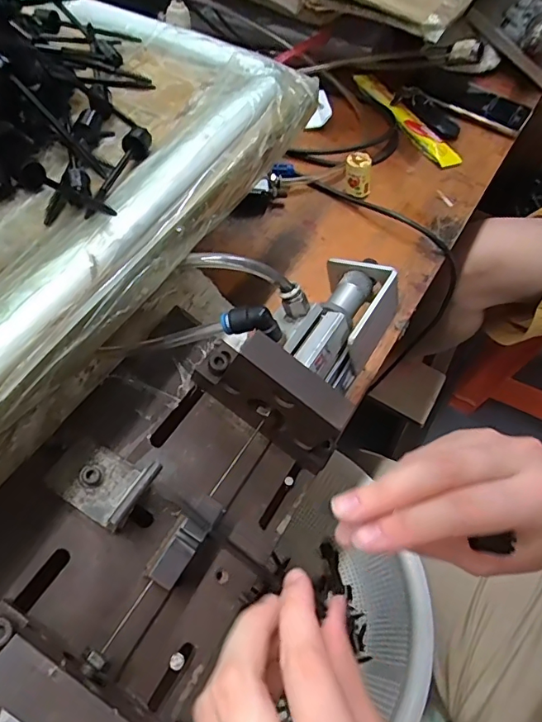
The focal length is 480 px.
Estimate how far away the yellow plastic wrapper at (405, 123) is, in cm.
60.2
